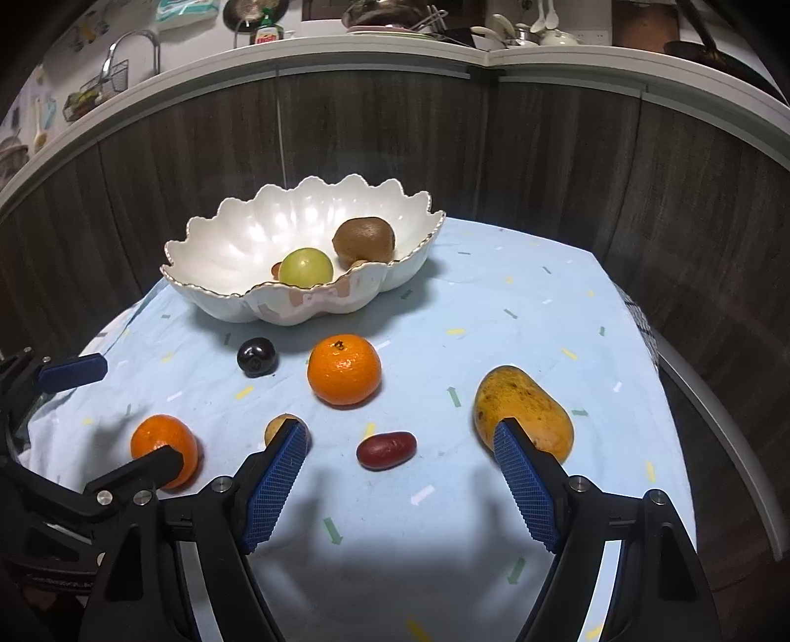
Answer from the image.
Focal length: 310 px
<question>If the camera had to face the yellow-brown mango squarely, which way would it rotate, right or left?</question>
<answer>right</answer>
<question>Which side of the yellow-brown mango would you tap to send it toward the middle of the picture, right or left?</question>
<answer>right</answer>
